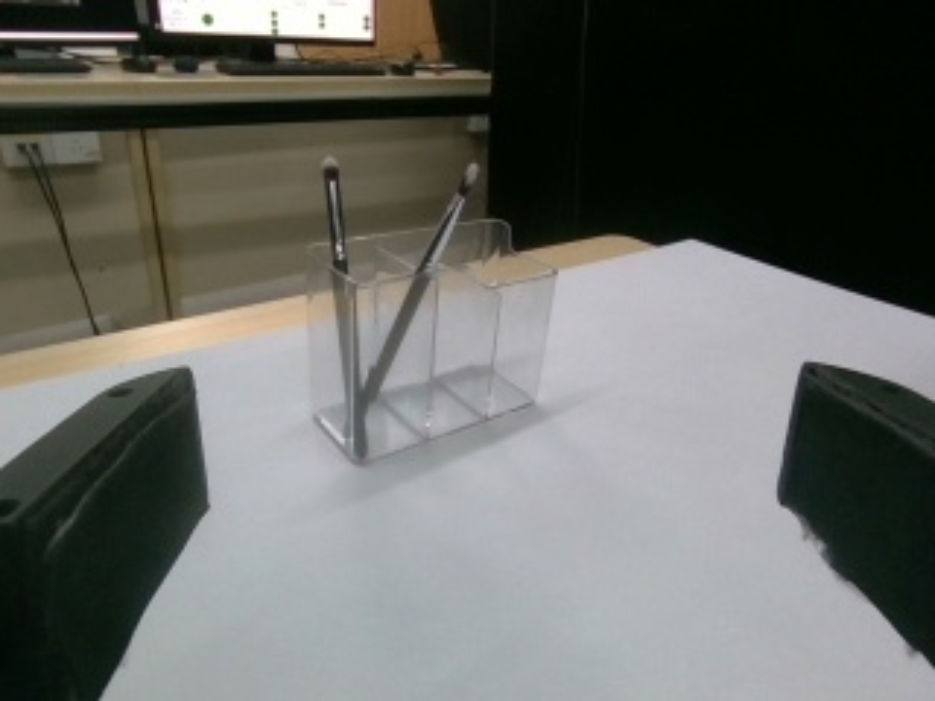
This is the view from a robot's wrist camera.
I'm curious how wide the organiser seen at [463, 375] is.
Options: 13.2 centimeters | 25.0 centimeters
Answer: 13.2 centimeters
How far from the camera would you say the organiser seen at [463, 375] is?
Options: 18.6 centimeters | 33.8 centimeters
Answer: 33.8 centimeters
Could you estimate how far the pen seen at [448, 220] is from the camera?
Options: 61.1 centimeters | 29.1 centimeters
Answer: 29.1 centimeters
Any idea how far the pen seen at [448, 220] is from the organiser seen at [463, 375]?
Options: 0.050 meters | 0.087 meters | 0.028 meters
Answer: 0.087 meters
